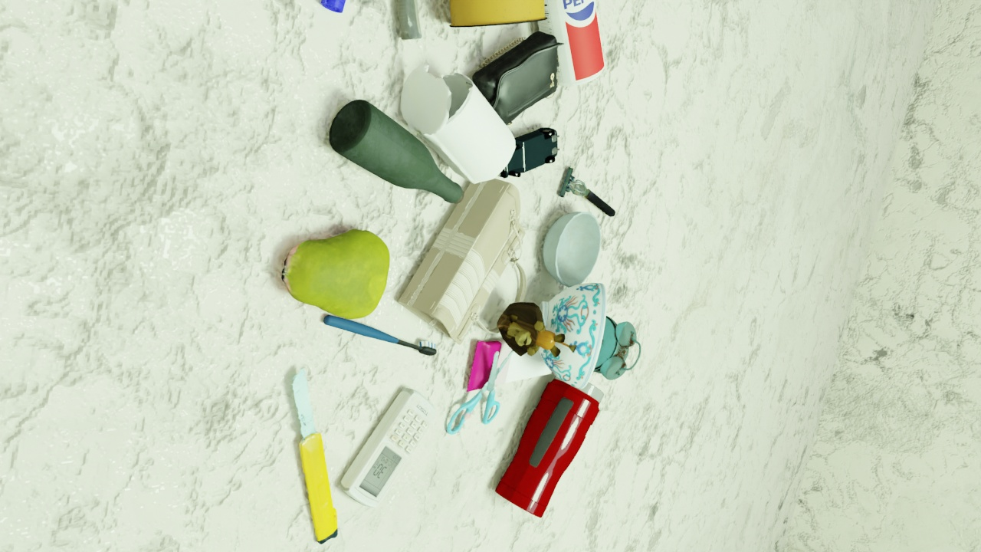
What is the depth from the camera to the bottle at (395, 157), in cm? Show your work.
Edges: (335, 115), (460, 199)
Actual size across the view: about 15.2 cm
Size in pixels = sqrt((460 - 335)^2 + (199 - 115)^2) = 151 px
Focal length: about 700 px
Depth = focal length * actual size / size in pixels = 700 * 15.2 / 151 = 70.5 cm
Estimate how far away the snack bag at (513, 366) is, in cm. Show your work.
Edges: (466, 388), (550, 370)
Actual size across the view: about 11.8 cm
Size in pixels = sqrt((550 - 466)^2 + (388 - 370)^2) = 86 px
Depth = focal length * actual size / size in pixels = 700 * 11.8 / 86 = 96.0 cm
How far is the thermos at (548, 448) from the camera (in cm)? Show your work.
Edges: (589, 388), (525, 511)
Actual size across the view: about 19.9 cm
Size in pixels = sqrt((589 - 525)^2 + (511 - 388)^2) = 139 px
Depth = focal length * actual size / size in pixels = 700 * 19.9 / 139 = 100.2 cm
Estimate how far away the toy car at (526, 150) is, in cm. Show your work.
Edges: (500, 173), (558, 148)
Actual size across the view: about 7.7 cm
Size in pixels = sqrt((558 - 500)^2 + (173 - 148)^2) = 63 px
Depth = focal length * actual size / size in pixels = 700 * 7.7 / 63 = 85.6 cm
